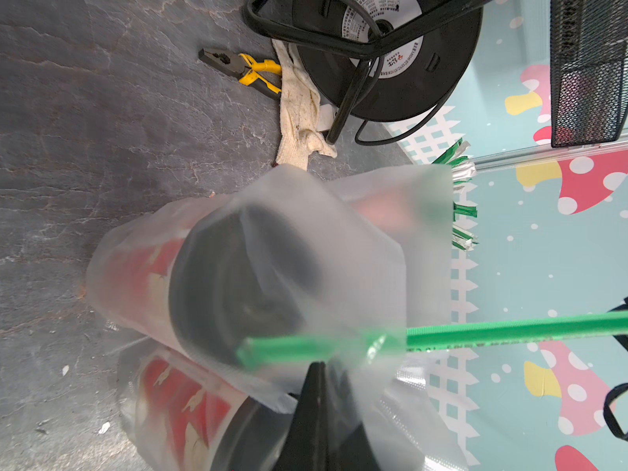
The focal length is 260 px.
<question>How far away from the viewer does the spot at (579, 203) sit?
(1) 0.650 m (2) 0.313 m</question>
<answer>1</answer>
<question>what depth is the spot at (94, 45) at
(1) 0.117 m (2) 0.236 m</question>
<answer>2</answer>
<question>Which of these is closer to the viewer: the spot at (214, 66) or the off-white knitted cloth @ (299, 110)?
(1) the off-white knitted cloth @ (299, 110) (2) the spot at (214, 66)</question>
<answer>2</answer>
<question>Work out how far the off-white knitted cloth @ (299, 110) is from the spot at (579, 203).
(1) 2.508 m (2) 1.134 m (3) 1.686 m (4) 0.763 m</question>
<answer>4</answer>
